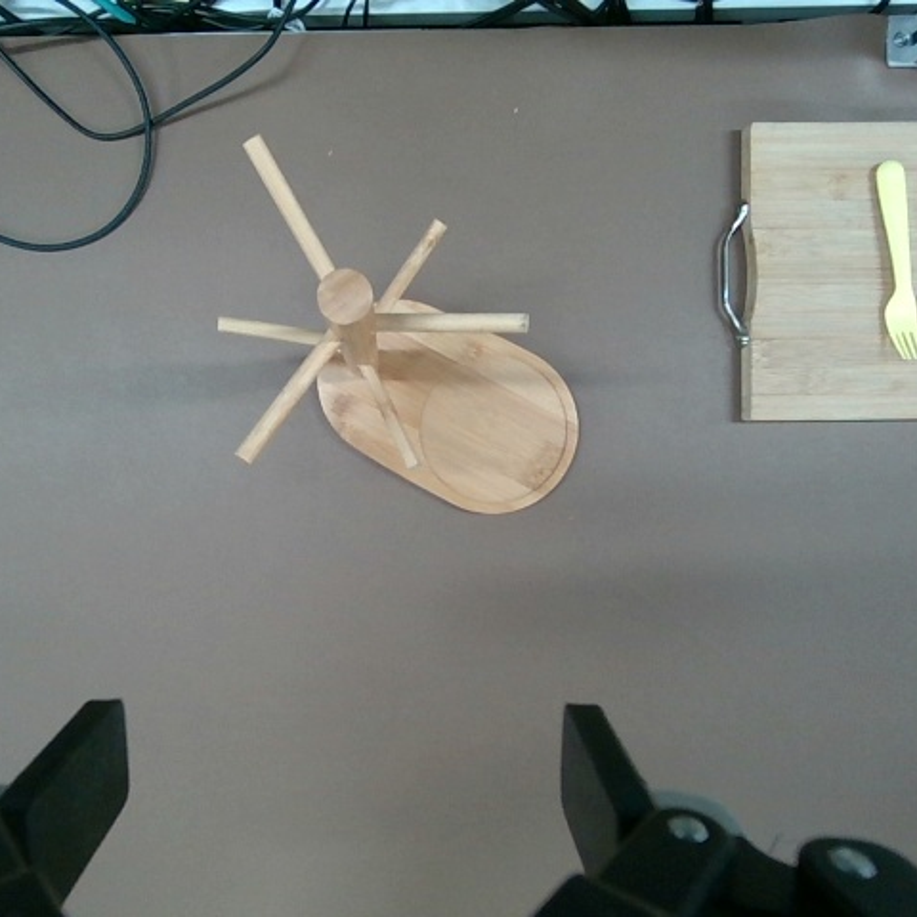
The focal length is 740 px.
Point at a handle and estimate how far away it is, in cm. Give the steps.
Pixel: (891, 176)
Edges: (890, 161), (898, 287)
Apparent size = sqrt((898 - 890)^2 + (287 - 161)^2) = 126 px
Actual size ≈ 10.0 cm
Distance = focal length * actual size / apparent size = 740 * 10.0 / 126 = 58.7 cm
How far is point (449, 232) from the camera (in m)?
0.606
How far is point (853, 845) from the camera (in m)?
0.097
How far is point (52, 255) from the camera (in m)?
0.604
